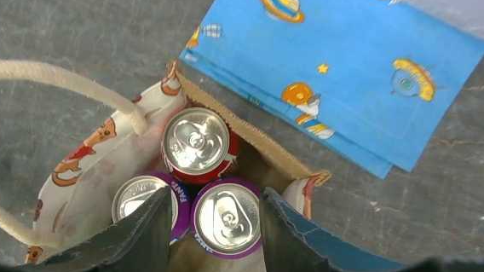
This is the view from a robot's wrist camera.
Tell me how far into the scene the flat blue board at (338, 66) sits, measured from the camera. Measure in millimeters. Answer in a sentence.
The z-distance from the camera to the flat blue board at (338, 66) is 365mm.

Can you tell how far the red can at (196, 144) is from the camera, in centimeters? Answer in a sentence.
The range from the camera to the red can at (196, 144) is 26.1cm.

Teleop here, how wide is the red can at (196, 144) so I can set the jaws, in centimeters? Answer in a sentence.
In reality, the red can at (196, 144) is 5.5cm wide.

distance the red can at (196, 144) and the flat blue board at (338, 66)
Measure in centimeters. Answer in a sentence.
A string stretched from the red can at (196, 144) to the flat blue board at (338, 66) would measure 20.4cm.

